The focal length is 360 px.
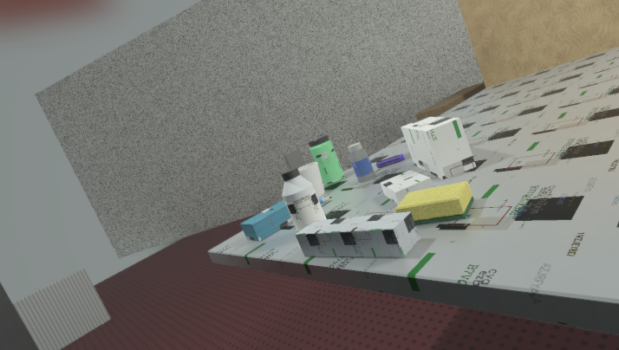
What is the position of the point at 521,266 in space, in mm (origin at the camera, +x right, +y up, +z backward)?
(184, -79, -306)

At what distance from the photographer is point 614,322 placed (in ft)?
0.778

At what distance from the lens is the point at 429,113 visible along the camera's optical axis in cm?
183.3

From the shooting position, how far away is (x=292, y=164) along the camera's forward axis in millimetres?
2975

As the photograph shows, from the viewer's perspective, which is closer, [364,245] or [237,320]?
[364,245]

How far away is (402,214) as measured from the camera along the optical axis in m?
0.433

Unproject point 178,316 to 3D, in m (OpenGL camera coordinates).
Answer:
(-0.839, -0.909, -2.410)

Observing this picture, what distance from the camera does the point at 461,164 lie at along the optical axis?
61.0 centimetres

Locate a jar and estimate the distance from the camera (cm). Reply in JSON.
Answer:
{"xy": [326, 160], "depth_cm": 93.6}

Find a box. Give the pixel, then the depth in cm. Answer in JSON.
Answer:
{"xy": [439, 145], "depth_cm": 60.5}

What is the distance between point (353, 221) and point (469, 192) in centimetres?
15.9

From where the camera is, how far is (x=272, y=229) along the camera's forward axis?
2.388 ft

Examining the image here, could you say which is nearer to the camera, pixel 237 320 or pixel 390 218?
pixel 390 218

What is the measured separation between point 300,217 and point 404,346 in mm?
935

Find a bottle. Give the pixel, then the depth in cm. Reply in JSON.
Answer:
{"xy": [361, 163], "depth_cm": 82.2}

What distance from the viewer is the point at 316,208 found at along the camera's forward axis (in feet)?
1.993

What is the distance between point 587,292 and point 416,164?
534 millimetres

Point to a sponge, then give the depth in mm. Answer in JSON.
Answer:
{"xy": [438, 204], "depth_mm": 451}

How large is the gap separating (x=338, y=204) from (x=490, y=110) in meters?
0.649

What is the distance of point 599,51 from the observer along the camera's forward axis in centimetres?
132.6

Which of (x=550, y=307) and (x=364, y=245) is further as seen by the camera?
(x=364, y=245)
